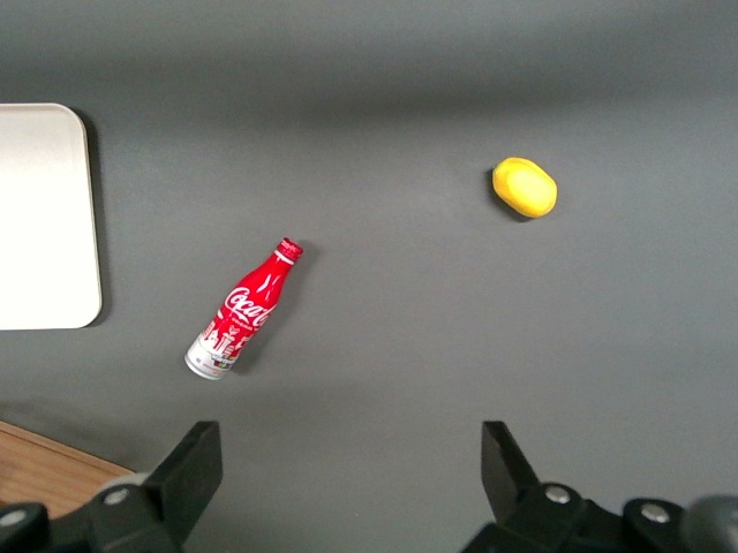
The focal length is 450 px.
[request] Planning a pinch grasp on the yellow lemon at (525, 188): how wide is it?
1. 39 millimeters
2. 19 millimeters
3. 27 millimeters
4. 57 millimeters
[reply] 4
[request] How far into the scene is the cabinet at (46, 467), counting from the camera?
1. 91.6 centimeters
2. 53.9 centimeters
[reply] 2
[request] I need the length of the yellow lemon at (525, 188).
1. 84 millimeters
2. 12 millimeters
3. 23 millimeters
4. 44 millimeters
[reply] 1
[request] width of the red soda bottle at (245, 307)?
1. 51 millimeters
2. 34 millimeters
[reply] 1
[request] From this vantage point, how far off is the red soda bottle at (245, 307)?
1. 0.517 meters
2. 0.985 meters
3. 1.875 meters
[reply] 1
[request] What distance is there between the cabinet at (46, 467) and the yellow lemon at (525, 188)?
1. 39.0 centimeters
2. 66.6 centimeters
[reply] 2
